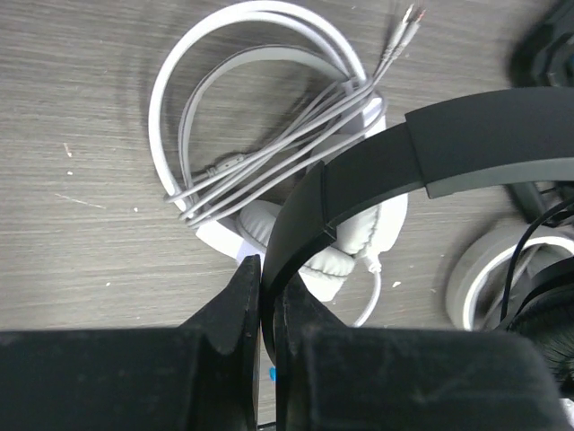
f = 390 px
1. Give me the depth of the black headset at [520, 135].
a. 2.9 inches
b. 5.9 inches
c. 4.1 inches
a
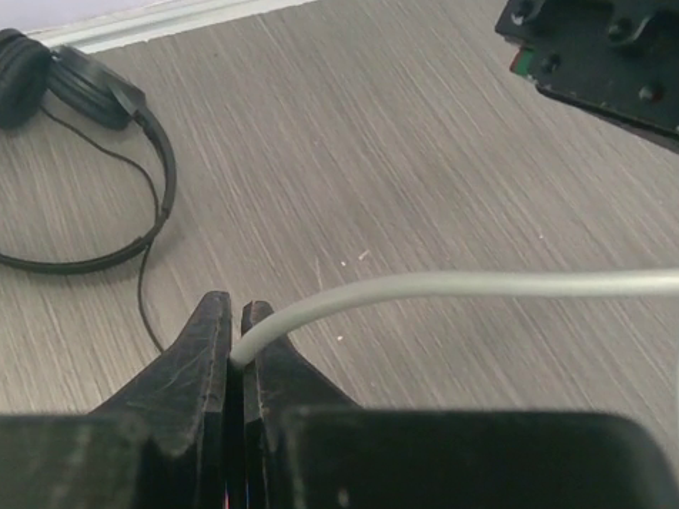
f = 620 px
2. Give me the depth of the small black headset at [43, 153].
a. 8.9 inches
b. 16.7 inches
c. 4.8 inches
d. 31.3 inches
b
